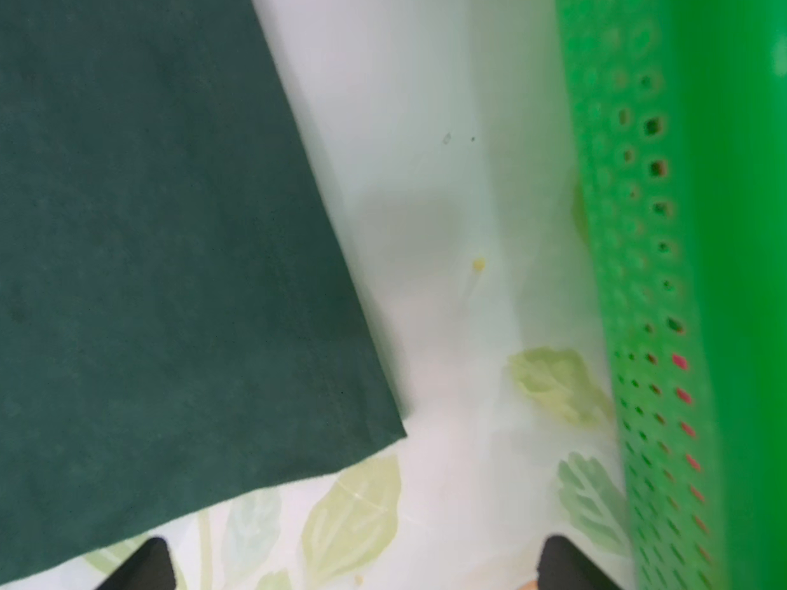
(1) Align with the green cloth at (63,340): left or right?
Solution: left
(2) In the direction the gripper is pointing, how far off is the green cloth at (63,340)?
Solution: roughly 0.057 meters
